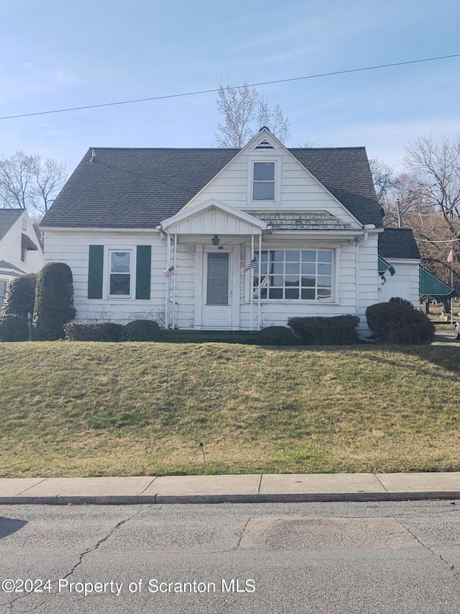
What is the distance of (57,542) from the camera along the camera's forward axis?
604cm

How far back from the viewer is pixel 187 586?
15.8 feet

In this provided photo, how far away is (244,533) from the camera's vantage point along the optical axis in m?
6.23

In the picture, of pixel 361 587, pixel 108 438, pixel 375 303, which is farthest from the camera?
pixel 375 303

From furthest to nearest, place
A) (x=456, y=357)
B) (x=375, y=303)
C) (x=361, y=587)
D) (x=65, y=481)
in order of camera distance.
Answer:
(x=375, y=303)
(x=456, y=357)
(x=65, y=481)
(x=361, y=587)

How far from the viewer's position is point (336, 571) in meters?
5.01

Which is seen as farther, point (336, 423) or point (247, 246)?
point (247, 246)

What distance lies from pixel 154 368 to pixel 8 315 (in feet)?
21.3

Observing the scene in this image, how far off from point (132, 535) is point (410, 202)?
52548 millimetres

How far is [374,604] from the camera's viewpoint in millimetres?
4395

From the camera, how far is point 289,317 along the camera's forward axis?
696 inches

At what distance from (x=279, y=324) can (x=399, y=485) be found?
32.8ft

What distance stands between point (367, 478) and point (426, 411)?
3.40 meters

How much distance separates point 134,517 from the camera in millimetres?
7020

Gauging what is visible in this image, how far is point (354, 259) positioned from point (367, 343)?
9.67 ft

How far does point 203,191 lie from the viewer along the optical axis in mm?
18547

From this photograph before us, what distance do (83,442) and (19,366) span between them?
3902mm

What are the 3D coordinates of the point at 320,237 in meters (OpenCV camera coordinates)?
(2.61, -2.00, 17.25)

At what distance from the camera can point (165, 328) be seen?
17.7m

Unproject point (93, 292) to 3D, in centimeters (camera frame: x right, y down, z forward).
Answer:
(-425, -45, 1848)

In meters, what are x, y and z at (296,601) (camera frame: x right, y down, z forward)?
(0.50, 2.21, 4.47)

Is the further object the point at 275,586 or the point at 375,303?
the point at 375,303

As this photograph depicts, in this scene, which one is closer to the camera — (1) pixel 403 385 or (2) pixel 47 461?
(2) pixel 47 461
